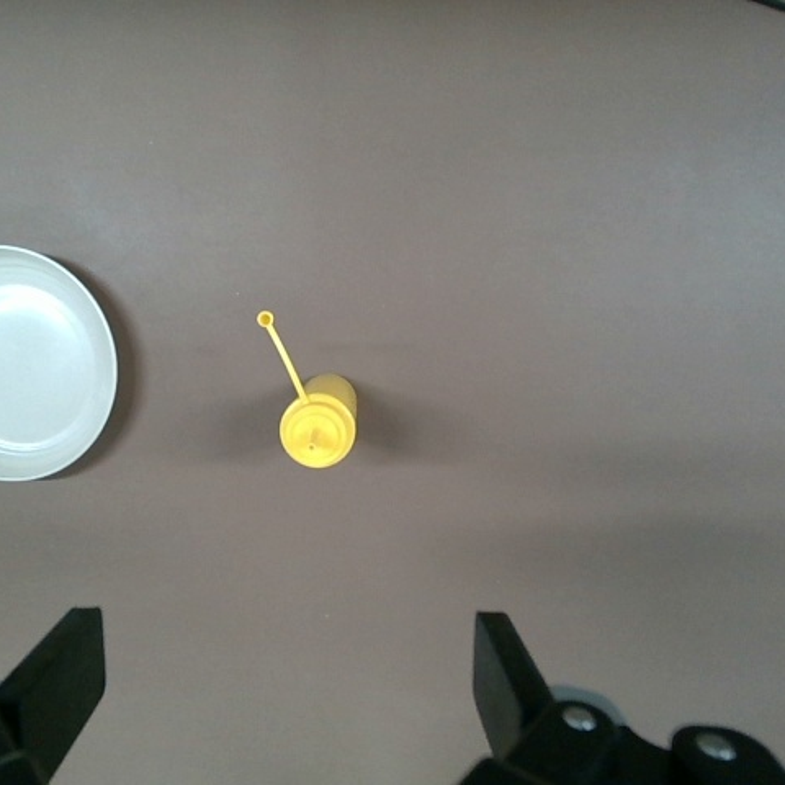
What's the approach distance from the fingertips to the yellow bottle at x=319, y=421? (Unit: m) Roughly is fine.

0.22

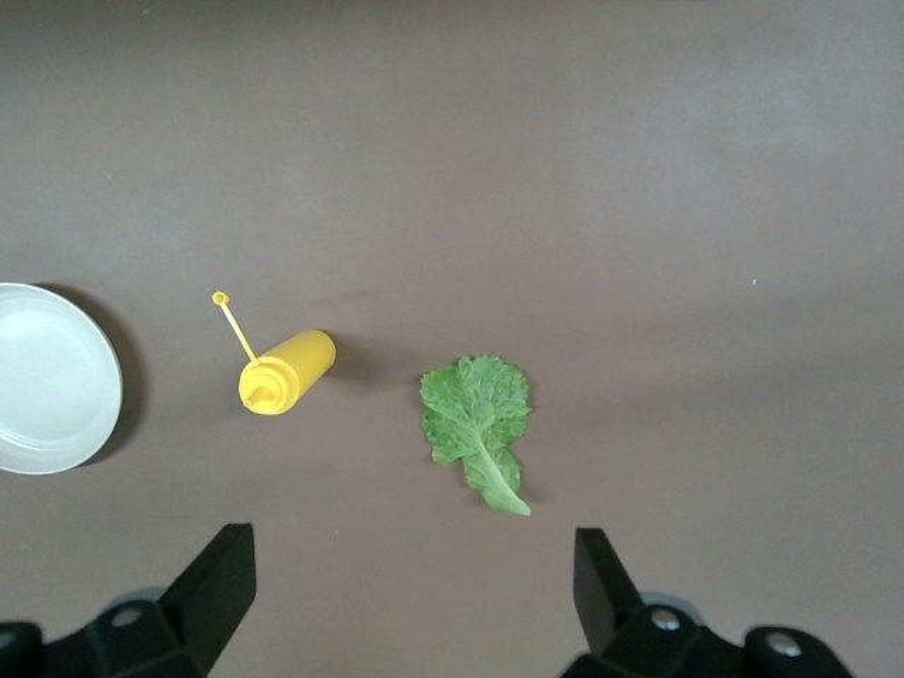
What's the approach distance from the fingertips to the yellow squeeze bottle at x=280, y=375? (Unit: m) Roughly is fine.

0.26

